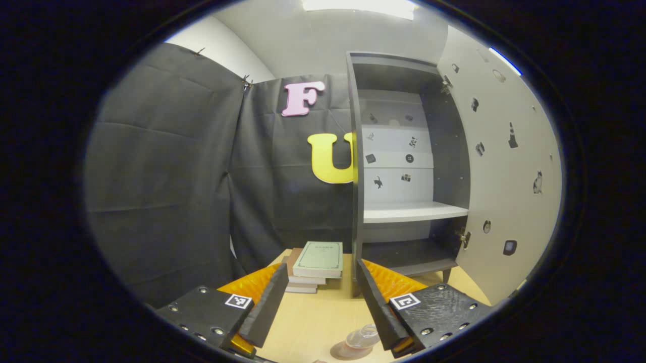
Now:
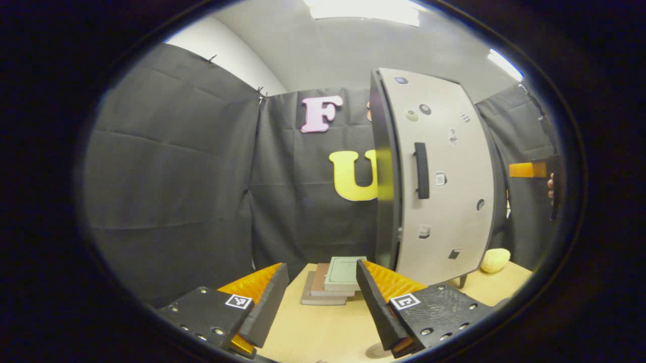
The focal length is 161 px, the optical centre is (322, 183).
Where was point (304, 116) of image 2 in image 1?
[285, 100]
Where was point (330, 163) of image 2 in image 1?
[309, 145]
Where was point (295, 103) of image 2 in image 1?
[279, 88]
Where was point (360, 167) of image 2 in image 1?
[338, 149]
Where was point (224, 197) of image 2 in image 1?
[204, 180]
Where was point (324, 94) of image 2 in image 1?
[307, 80]
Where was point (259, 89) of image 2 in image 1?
[245, 78]
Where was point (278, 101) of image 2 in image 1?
[262, 87]
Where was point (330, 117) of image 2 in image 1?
[311, 101]
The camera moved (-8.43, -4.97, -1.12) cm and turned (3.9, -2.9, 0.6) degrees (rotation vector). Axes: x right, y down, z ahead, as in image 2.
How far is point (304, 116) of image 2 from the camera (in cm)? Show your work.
In image 1: (285, 100)
Lens distortion: too large to triangulate
Estimated depth ≈ 105.0 cm
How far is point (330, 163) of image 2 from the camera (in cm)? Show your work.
In image 1: (309, 145)
Lens distortion: too large to triangulate
Estimated depth ≈ 95.0 cm
